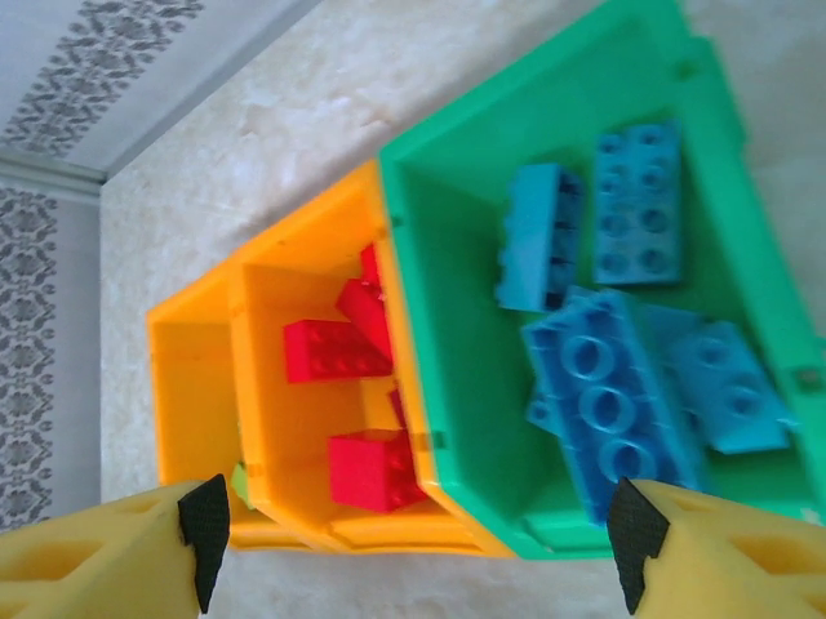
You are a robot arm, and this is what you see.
What side-to-side motion aligns the claw with the orange bin at pixel x=291, y=432? No need to be exact. Answer: Left by 7 cm
If we only count the gripper's forward direction, how far is the orange bin at pixel x=291, y=432 from the fingertips? No need to be exact. Answer: 15 cm
